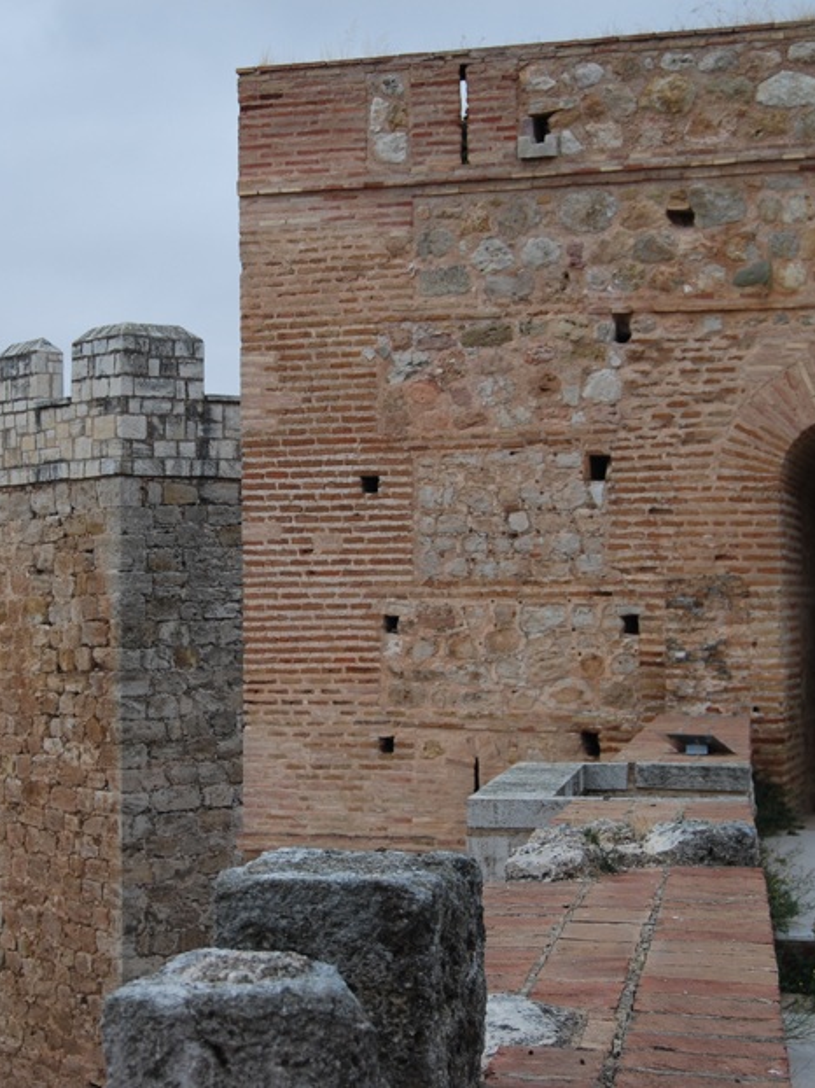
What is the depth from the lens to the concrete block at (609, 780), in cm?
789.8
